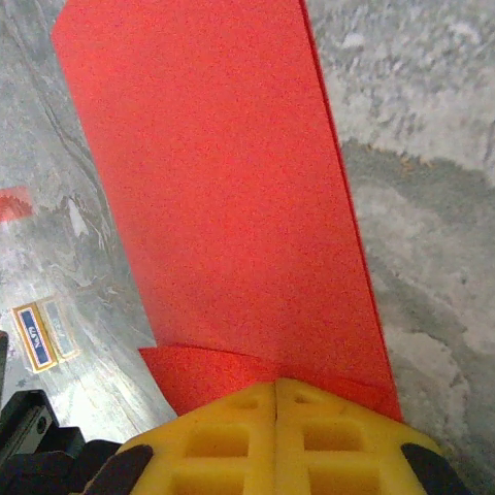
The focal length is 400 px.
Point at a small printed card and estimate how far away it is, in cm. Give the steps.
Location: (40, 332)
Edge pixels: (22, 306), (48, 369)
Span in pixels = sqrt((48 - 22)**2 + (369 - 306)**2) = 68 px
Actual span ~ 5.9 cm
Distance from the camera = focal length * actual span / span in pixels = 400 * 5.9 / 68 = 34.7 cm
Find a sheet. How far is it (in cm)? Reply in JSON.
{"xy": [231, 186], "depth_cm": 8.6}
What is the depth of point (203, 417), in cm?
7.3
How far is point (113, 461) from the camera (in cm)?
6.0
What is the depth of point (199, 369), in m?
0.12
